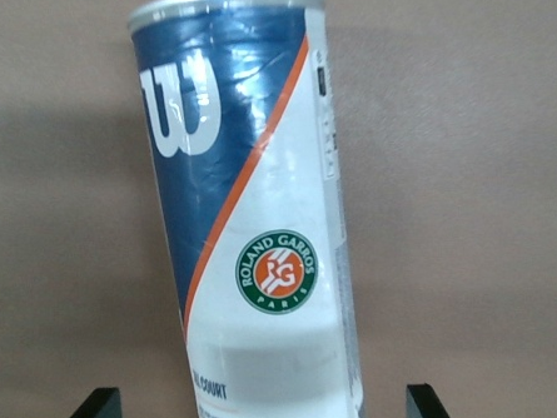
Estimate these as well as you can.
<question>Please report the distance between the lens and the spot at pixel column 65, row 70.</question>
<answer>Somewhere near 223 mm.</answer>
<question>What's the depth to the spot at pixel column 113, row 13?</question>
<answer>Roughly 219 mm.</answer>
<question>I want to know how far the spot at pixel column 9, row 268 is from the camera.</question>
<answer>The depth is 239 mm.</answer>
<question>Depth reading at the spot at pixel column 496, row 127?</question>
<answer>About 230 mm.</answer>
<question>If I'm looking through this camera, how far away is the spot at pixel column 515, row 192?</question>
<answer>It's roughly 236 mm from the lens.</answer>
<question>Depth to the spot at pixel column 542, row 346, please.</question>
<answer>Approximately 251 mm.</answer>
